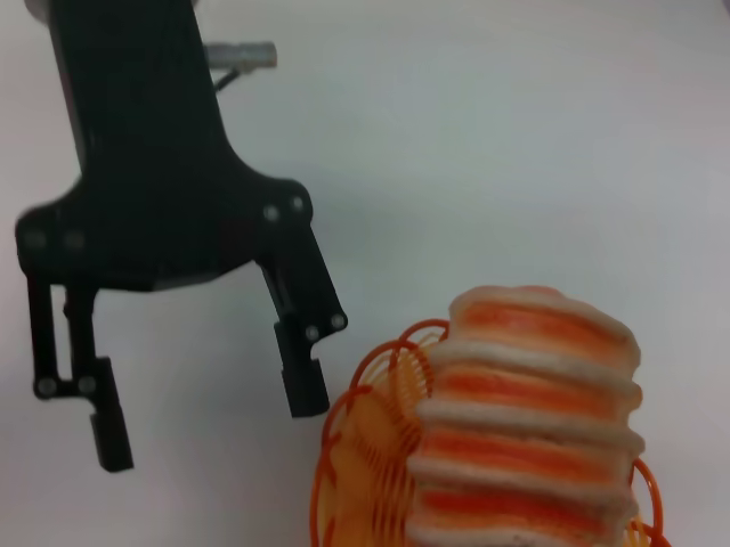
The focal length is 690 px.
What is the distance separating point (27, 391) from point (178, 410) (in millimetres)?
65

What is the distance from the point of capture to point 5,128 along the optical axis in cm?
39.8

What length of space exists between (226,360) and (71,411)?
0.070m

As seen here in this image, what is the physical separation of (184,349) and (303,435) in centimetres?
7.2

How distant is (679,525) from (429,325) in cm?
14.4

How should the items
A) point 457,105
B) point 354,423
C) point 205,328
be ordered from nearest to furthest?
point 354,423 → point 205,328 → point 457,105

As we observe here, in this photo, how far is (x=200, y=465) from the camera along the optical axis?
0.980 feet

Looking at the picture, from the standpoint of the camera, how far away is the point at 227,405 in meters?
0.317

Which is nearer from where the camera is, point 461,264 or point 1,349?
point 1,349

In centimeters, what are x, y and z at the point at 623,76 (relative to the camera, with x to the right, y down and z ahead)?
(18.8, -14.9, 52.3)

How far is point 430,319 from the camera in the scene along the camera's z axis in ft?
1.179

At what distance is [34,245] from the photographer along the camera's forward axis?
0.164m

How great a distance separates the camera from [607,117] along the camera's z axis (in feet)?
1.608

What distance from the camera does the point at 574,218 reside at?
1.394 ft

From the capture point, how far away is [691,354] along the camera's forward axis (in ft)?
1.232

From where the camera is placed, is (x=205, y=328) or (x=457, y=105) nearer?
(x=205, y=328)

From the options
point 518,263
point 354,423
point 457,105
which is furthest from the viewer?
point 457,105

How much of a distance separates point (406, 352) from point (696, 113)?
33.7 cm

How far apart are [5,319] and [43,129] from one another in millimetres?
131

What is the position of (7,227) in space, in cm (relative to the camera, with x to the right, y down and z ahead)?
(-18.7, -2.5, 35.7)

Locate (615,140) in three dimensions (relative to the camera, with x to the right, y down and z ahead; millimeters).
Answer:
(166, -92, 476)

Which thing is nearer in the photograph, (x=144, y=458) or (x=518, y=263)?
(x=144, y=458)

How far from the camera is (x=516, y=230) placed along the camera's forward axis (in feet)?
1.348
